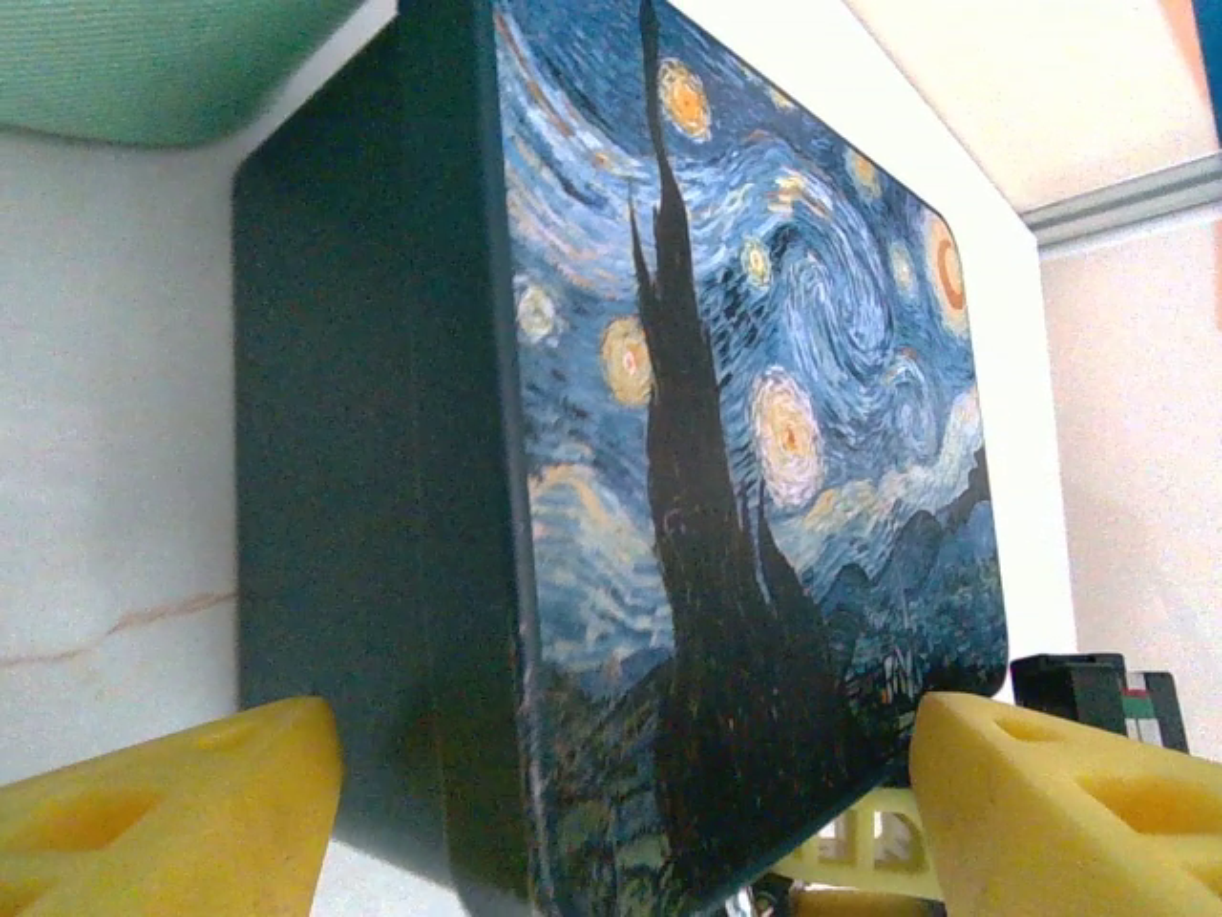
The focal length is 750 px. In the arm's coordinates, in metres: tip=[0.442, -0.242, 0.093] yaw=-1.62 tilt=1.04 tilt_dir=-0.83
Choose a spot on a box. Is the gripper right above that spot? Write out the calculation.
Box: at (745, 478)
Where the gripper would land: (624, 737)
Gap right in the picture: about 0.018 m
Gap up in the picture: about 0.034 m
Picture right, in the arm's axes = (cos(yaw), sin(yaw)) = (cos(-1.62), sin(-1.62)) = (-0.049, -0.999)
Picture up, in the arm's axes = (-sin(yaw), cos(yaw)) = (0.999, -0.049)
Move = gap right * picture right + gap up * picture up = 0.018 * (-0.049, -0.999) + 0.034 * (0.999, -0.049) = (0.033, -0.020) m
Goal = tip + move = (0.442, -0.242) + (0.033, -0.020) = (0.475, -0.262) m
Length of the move = sqrt(0.033^2 + (-0.020)^2) = 0.039 m
Lined up (within 0.02 m)? 0.039 >= 0.02, so no
